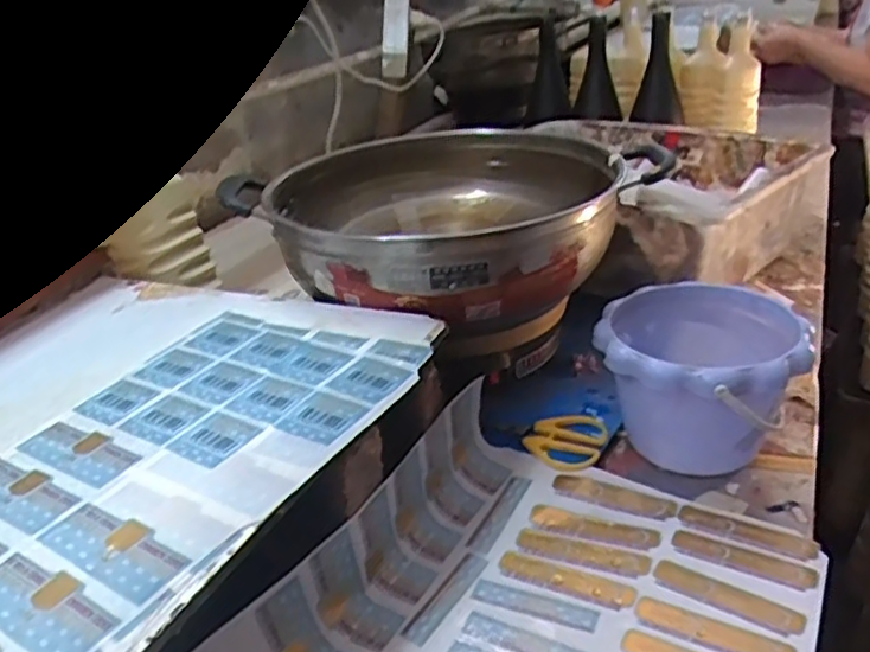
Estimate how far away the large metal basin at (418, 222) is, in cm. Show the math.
Edges: (224, 179), (661, 179)
Physical size ≈ 41.4 cm
Size in the image = 661 - 224 = 437 px
Focal length ≈ 750 px
Depth = focal length * physical size / size in the image = 750 * 41.4 / 437 = 71.1 cm
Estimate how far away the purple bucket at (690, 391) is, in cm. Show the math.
Edges: (592, 345), (815, 346)
Physical size ≈ 18.0 cm
Size in the image = sqrt((815 - 592)^2 + (346 - 345)^2) = 223 px
Depth = focal length * physical size / size in the image = 750 * 18.0 / 223 = 60.5 cm
